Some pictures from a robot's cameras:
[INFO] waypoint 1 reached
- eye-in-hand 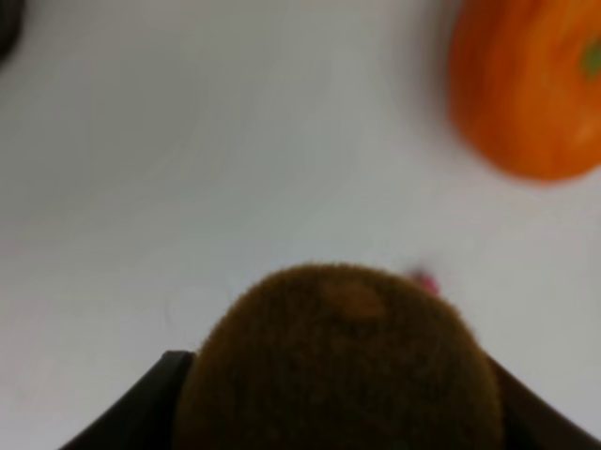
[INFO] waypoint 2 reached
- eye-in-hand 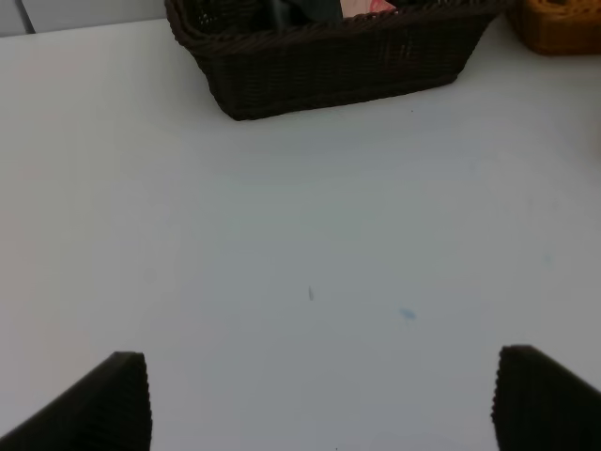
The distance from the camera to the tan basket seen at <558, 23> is 49 centimeters.
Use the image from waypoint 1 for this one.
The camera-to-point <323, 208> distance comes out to 21 centimeters.
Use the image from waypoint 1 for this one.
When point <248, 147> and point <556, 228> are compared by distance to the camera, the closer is point <248, 147>.
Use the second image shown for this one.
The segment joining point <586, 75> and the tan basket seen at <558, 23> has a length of 5 centimeters.
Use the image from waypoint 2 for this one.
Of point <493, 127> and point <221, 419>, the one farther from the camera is point <493, 127>.
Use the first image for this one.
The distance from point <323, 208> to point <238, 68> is 6 centimeters.
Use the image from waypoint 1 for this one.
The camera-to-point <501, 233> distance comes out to 23 centimeters.
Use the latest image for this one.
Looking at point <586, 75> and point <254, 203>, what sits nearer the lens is point <254, 203>.
